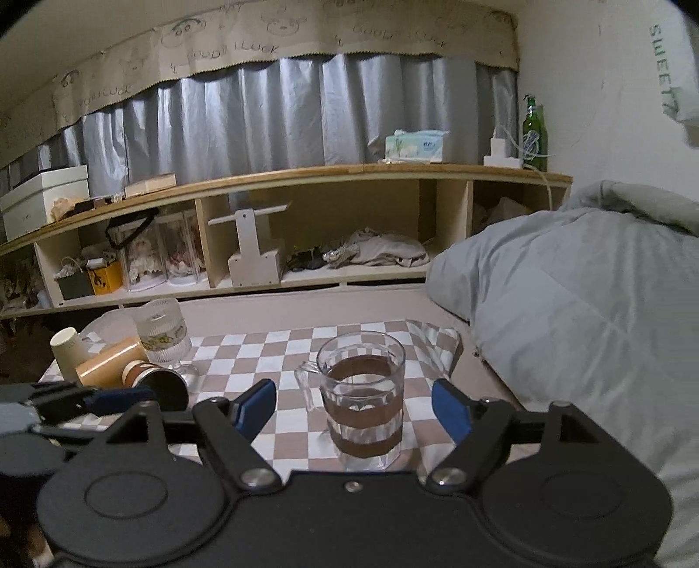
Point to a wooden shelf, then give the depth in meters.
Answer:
(284, 175), 0.709 meters

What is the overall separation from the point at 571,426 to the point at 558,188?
97.0 centimetres

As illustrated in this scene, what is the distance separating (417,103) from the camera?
37.22 inches

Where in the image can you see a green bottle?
(535, 131)

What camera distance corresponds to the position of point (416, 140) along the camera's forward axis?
81.6 centimetres

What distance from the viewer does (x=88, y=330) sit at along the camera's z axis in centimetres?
67.4

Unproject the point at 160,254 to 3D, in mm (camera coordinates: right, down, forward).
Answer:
(-608, -147, 867)

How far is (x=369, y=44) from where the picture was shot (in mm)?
809

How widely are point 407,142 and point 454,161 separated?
258 mm

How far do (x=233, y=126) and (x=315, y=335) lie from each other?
82.9 centimetres

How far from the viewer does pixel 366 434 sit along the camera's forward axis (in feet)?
0.883

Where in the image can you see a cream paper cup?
(68, 352)

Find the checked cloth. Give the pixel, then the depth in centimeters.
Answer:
(280, 350), 49.5 centimeters

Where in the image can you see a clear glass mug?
(361, 396)

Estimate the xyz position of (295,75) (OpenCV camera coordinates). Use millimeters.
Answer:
(-200, -732, 849)

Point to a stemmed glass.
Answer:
[164, 339]

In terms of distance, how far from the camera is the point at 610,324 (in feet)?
1.051

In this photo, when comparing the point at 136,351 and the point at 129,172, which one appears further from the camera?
the point at 129,172

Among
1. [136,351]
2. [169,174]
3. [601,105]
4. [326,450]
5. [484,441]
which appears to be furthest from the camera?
[169,174]

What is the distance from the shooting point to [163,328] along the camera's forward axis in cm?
37.1

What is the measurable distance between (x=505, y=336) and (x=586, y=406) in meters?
0.185

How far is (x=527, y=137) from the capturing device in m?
0.838

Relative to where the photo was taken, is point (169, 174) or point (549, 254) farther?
point (169, 174)
